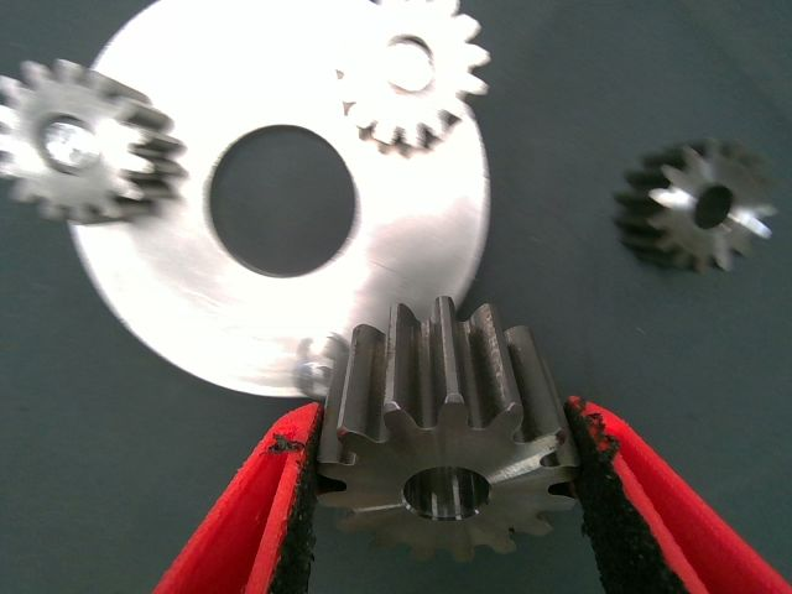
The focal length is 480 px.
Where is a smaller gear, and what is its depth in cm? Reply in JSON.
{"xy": [87, 147], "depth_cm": 12.8}
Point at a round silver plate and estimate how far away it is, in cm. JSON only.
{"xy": [232, 67], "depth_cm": 14.9}
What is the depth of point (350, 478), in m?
0.08
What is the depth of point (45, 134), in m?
0.13
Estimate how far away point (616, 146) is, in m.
0.17
